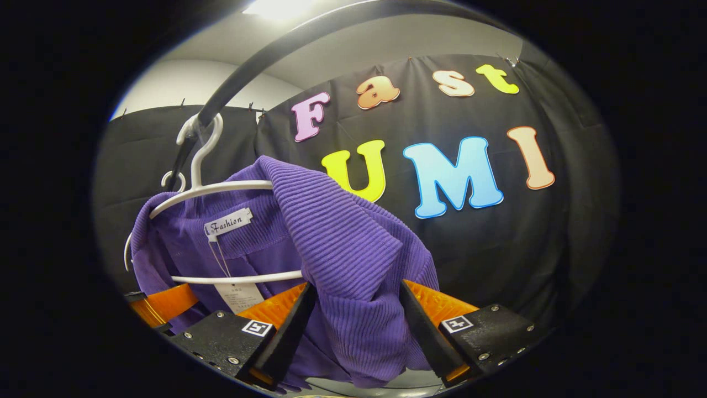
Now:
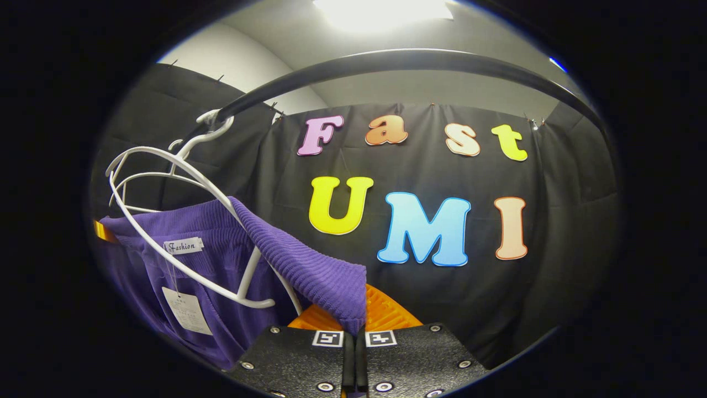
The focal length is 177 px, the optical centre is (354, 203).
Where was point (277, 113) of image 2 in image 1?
[257, 111]
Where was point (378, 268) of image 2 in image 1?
[420, 226]
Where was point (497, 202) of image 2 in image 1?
[510, 133]
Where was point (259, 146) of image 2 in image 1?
[255, 147]
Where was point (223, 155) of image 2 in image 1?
[223, 168]
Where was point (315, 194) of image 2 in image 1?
[330, 172]
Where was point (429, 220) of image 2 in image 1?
[454, 164]
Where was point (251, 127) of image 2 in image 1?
[238, 134]
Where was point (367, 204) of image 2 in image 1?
[386, 165]
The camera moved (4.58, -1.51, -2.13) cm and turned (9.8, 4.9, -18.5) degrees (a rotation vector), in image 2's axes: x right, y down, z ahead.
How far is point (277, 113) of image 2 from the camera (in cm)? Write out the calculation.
Same point in image 1: (257, 111)
Lens distortion: too large to triangulate
Estimated depth ≈ 124.1 cm
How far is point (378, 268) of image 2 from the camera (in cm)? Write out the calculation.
Same point in image 1: (420, 226)
Lens distortion: too large to triangulate
Estimated depth ≈ 60.8 cm
